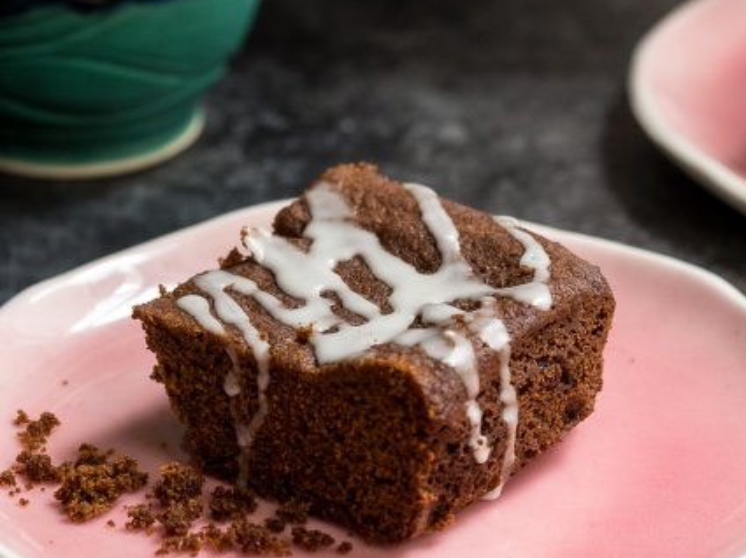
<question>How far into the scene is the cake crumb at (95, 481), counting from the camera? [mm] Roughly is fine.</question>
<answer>~572 millimetres</answer>
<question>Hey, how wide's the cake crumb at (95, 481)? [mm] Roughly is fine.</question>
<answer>~13 millimetres</answer>
